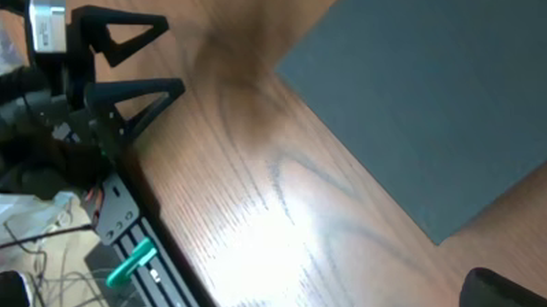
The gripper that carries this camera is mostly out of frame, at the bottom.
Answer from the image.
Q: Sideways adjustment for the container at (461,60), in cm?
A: I need to move sideways to line up with the container at (461,60), and the move is 16.7 cm right.
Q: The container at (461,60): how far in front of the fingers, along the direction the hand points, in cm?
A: For the fingertips to be even with the container at (461,60), the arm must advance 25.9 cm.
